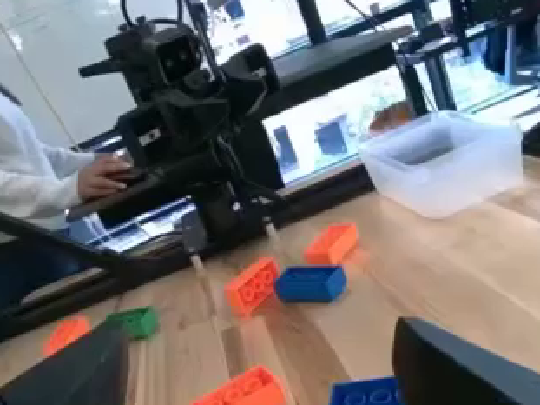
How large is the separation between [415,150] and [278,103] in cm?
40.9

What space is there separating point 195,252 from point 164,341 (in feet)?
0.610

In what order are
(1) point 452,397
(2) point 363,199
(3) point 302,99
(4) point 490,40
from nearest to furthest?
(1) point 452,397 < (2) point 363,199 < (3) point 302,99 < (4) point 490,40

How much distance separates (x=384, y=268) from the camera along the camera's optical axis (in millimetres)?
568

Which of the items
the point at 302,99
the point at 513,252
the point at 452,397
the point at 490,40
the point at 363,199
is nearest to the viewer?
the point at 452,397

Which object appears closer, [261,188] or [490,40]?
[261,188]

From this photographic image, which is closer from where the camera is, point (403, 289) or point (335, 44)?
point (403, 289)

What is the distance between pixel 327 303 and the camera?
0.535 m

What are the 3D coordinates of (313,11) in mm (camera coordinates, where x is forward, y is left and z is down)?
(1574, -111, -511)

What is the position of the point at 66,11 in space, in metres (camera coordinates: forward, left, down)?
(3.330, 1.216, -1.136)

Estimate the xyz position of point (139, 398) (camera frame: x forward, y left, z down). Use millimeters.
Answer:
(482, 117, 175)

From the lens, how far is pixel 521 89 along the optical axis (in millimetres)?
3436

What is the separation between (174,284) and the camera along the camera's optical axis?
72.7 cm

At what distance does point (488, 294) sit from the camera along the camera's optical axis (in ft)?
1.515

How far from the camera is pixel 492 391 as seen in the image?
0.076 metres

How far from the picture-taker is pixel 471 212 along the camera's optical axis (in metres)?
0.619

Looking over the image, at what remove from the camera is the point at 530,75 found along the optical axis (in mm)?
3330

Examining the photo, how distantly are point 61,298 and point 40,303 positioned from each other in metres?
0.035

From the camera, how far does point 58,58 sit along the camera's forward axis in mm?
3327

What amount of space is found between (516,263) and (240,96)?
30.4 centimetres

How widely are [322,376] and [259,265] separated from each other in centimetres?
18.6

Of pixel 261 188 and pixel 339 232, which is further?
pixel 261 188

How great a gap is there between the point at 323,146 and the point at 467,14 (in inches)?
39.28
